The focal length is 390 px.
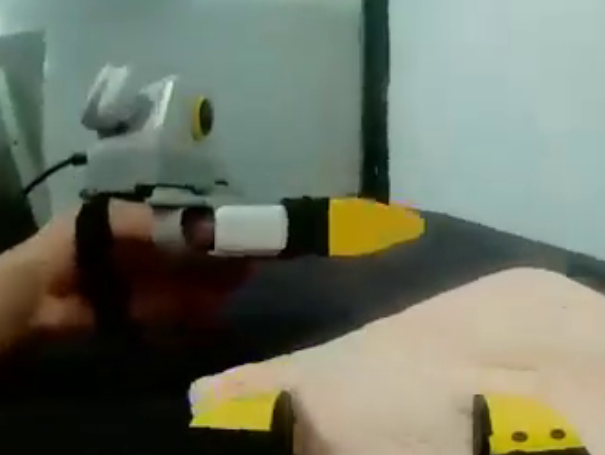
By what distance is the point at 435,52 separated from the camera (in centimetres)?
65.7

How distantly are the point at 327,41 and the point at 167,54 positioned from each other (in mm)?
347

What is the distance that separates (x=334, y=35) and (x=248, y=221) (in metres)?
0.746

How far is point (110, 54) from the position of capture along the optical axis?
2.132 feet

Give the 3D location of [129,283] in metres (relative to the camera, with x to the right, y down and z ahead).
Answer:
(-0.099, 0.031, 0.201)

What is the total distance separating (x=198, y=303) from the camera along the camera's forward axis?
0.734ft

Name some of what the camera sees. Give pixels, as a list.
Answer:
- pink towel (593, 364)

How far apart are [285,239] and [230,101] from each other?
2.141ft

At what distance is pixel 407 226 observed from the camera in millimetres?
182

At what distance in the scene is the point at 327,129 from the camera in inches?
32.96

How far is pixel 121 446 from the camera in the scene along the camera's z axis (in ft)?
0.510

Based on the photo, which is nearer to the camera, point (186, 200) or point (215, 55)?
point (186, 200)

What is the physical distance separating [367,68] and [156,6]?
49.3 centimetres

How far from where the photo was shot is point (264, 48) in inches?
29.52

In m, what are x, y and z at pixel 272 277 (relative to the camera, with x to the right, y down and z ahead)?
(-0.032, 0.052, 0.398)

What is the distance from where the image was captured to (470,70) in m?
0.580

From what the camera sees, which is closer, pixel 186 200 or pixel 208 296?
pixel 186 200
